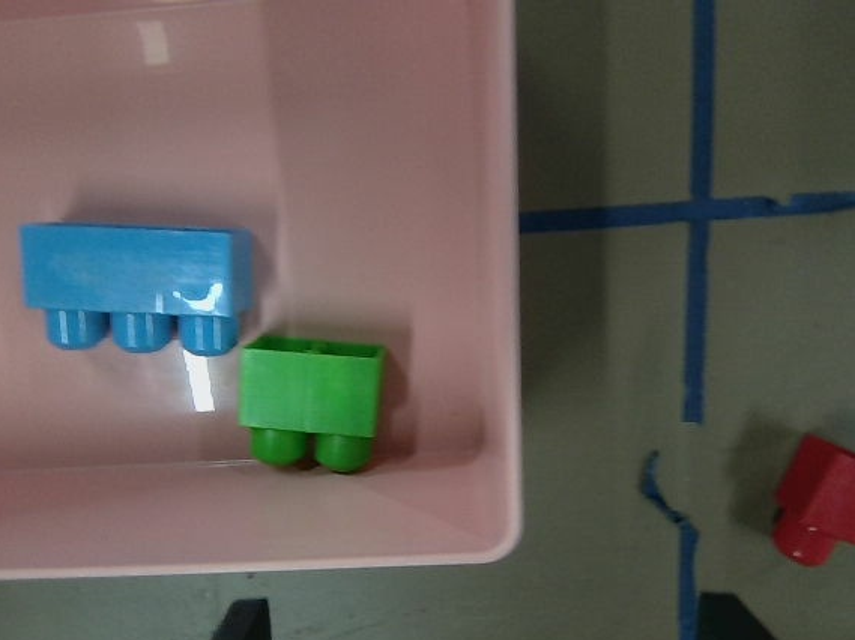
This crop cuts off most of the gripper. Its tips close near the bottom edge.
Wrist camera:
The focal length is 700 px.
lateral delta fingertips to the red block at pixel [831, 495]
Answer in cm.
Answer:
Right 17.3 cm
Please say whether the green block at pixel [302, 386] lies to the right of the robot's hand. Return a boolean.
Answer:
False
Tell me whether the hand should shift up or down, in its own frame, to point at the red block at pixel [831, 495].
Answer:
Down
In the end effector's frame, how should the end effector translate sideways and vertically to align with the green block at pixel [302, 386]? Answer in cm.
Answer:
Left 6.9 cm and up 2.8 cm
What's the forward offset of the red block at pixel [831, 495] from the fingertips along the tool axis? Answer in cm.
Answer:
16.0 cm
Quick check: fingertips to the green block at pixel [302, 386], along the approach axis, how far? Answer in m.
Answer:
0.159 m
